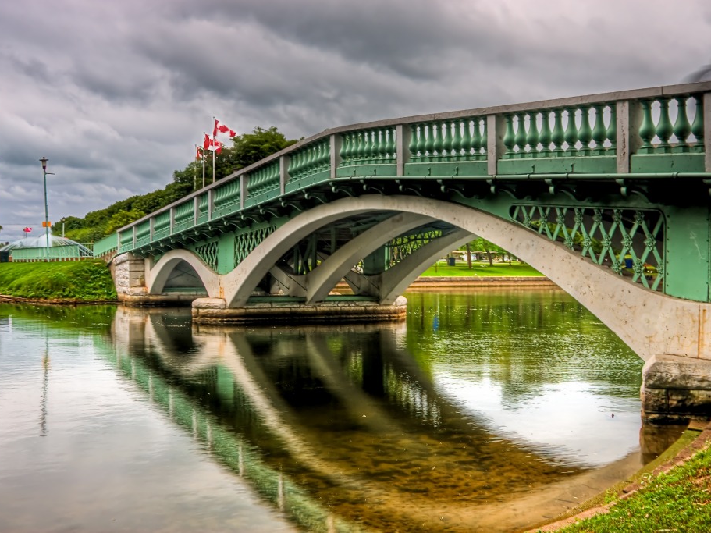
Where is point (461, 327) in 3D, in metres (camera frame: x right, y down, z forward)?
(4.09, 2.35, 29.89)

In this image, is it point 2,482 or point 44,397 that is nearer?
point 2,482

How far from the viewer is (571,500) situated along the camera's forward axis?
29.0 ft

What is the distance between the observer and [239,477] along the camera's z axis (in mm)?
10127

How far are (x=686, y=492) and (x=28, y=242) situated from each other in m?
69.0

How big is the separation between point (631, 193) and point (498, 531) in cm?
671

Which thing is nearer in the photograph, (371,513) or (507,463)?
(371,513)

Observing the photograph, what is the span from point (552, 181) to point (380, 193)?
7.00 meters

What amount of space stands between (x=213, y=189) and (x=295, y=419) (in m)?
18.0

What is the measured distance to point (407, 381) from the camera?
702 inches

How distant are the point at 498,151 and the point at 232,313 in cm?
1731

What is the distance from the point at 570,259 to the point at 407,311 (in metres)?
23.7

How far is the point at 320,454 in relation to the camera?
11382 millimetres

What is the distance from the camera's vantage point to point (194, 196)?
106ft

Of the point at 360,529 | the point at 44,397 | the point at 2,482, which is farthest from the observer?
the point at 44,397

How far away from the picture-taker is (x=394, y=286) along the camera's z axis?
30.5 meters

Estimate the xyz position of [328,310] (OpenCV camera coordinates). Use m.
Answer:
(-1.07, 1.73, 30.09)

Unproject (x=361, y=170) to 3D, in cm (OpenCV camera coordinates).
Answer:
(16, -246, 1979)

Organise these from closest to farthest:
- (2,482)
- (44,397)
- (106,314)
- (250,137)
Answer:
(2,482) < (44,397) < (106,314) < (250,137)

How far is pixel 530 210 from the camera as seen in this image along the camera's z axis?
15082 millimetres

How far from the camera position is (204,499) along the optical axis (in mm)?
9245

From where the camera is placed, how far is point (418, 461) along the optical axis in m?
10.9

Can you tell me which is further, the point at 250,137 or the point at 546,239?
the point at 250,137
